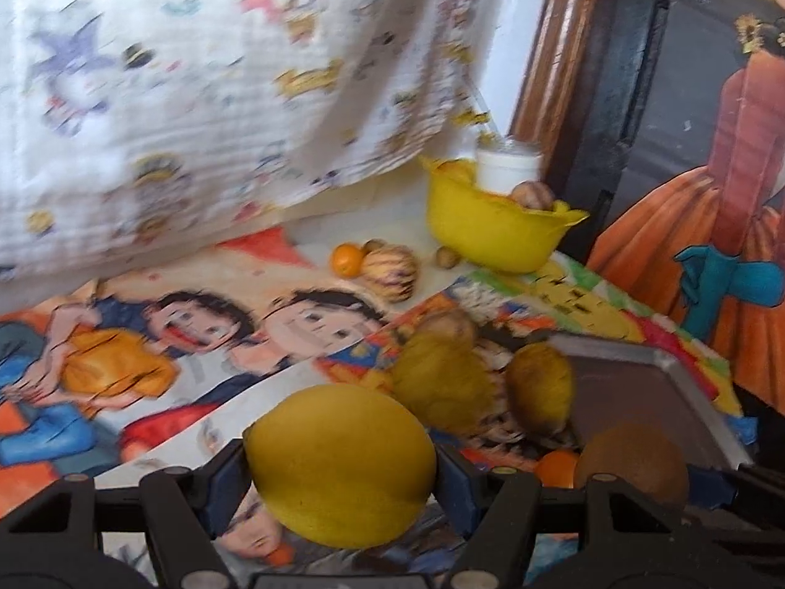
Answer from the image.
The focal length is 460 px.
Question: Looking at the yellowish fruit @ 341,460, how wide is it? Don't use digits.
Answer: Fifty-four millimetres.

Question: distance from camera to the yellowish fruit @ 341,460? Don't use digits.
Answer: One hundred twenty-eight millimetres.

